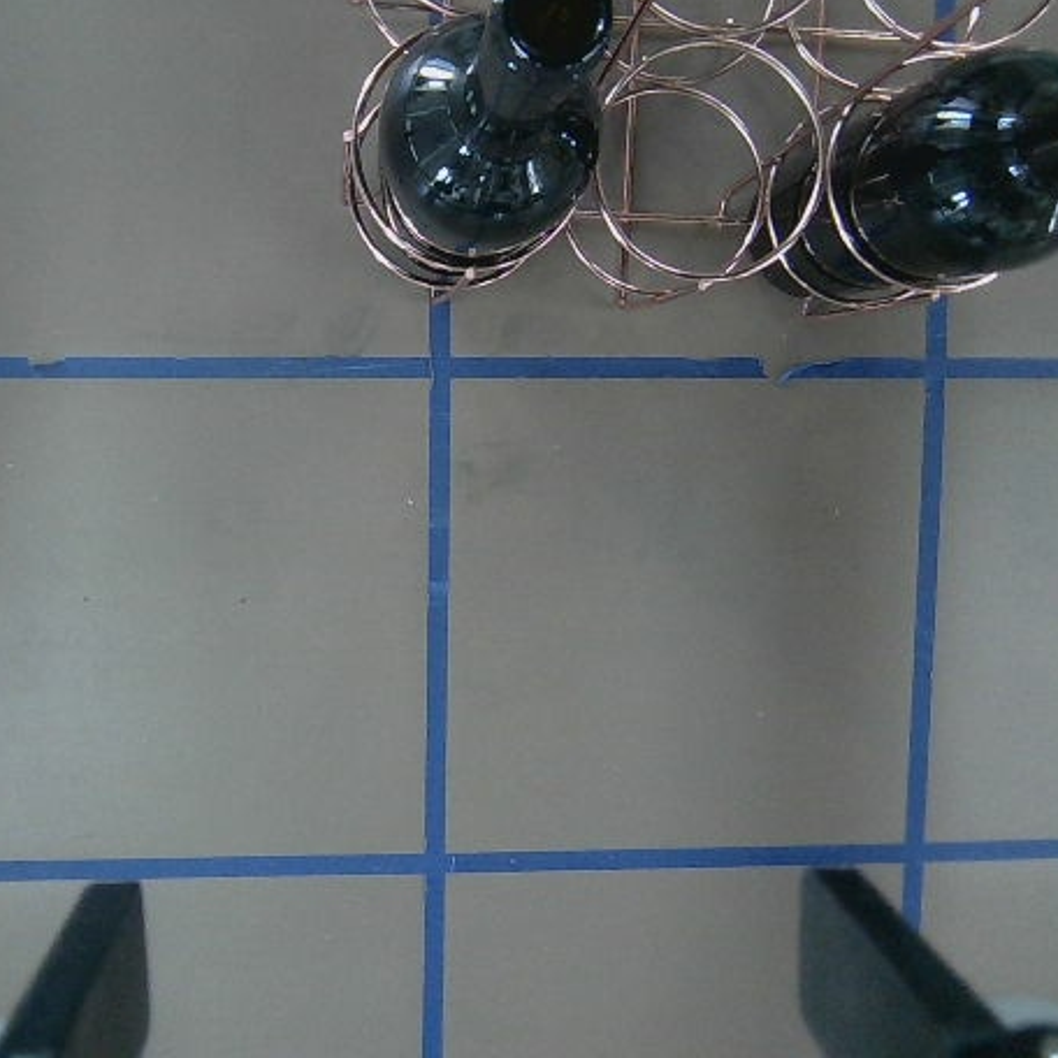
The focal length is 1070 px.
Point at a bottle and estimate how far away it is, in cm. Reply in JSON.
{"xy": [490, 112], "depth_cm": 29.3}
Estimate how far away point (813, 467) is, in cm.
51.2
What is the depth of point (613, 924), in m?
0.525
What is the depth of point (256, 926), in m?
0.518
